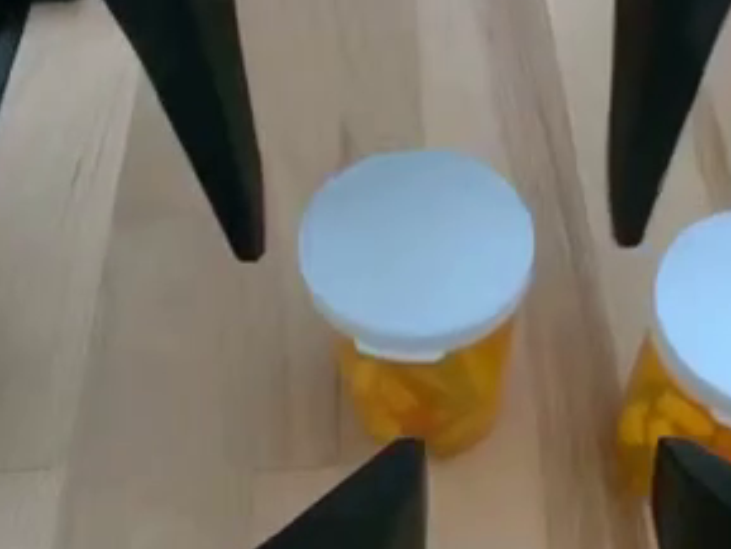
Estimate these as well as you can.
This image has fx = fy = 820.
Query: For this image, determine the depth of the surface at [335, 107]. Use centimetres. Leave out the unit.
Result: 27.2
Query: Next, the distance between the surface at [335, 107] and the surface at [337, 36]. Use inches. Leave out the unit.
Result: 1.3
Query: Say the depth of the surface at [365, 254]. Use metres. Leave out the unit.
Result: 0.158
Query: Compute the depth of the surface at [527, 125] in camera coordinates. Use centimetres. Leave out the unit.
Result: 26.1
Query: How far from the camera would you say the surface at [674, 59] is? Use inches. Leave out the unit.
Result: 5.7
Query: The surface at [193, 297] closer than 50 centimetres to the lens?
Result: yes
